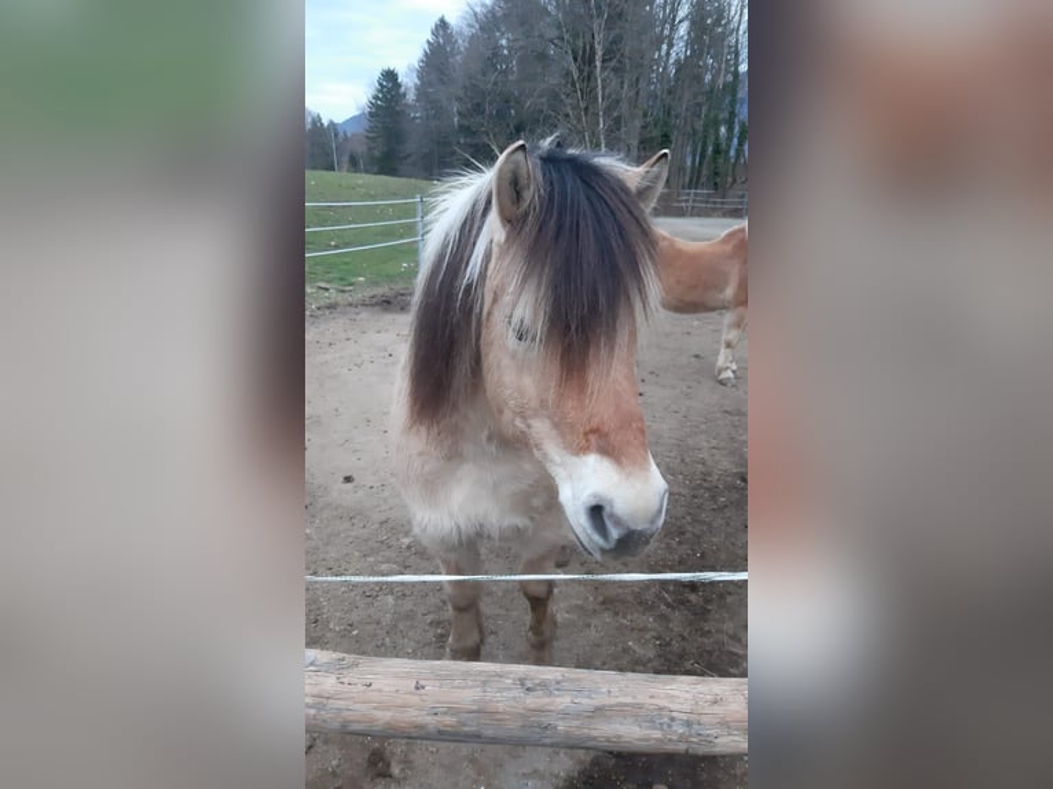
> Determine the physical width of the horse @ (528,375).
0.49 m wide.
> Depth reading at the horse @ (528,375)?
Around 1.47 m.
